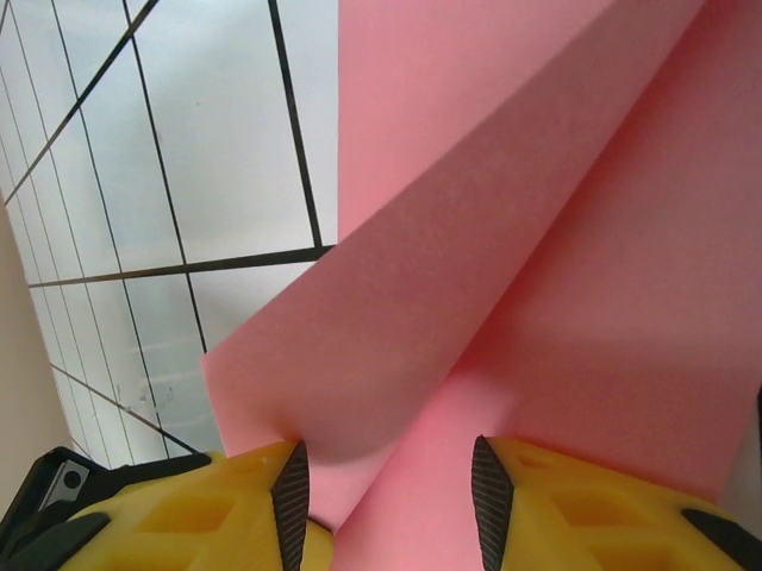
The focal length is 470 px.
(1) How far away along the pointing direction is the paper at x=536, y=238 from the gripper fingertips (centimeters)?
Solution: 1.0
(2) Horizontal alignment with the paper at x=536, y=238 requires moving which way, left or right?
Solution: right
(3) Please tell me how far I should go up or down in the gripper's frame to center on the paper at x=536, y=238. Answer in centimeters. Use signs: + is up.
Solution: 4.4
